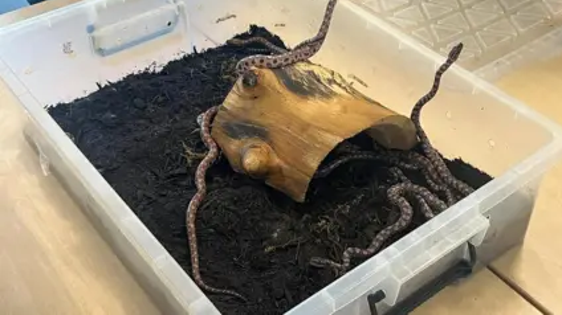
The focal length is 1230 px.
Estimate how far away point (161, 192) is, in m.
1.312
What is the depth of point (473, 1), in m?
1.633
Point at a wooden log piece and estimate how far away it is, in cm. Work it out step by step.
Location: (300, 123)
Endpoints: (212, 134), (403, 115)
Size in the image = sqrt((403 - 212)^2 + (134 - 115)^2) = 192 px
Physical size: about 20.0 cm
Depth = focal length * physical size / size in the image = 1230 * 20.0 / 192 = 128.1 cm
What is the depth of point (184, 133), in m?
1.399
